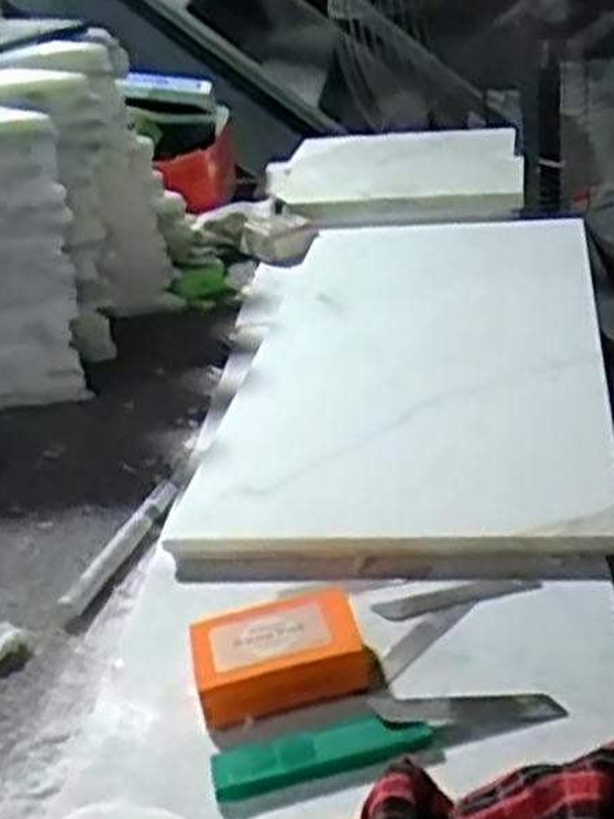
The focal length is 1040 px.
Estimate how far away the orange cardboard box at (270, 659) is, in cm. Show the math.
Edges: (193, 680), (360, 634)
True span ≈ 9.7 cm
Span in pixels = sqrt((360 - 193)^2 + (680 - 634)^2) = 173 px
Distance from the camera = focal length * true span / span in pixels = 1040 * 9.7 / 173 = 58.3 cm
